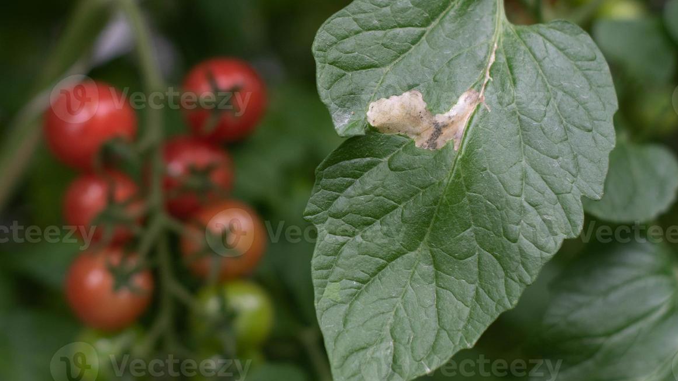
1. Can the hand, opened 0.69 inches, get around the red cherry tomato near [86, 121]?
No.
2. how wide would u say the green unripe tomato near [235, 312] is
Approx. 0.9 inches.
3. I'd like to know the width of the cluster of cherry tomatoes near [183, 189].
Approx. 2.9 inches.
4. What's the length of the vector from the cluster of cherry tomatoes near [183, 189] to the green stem near [25, 124]?
Approx. 3.0 inches.
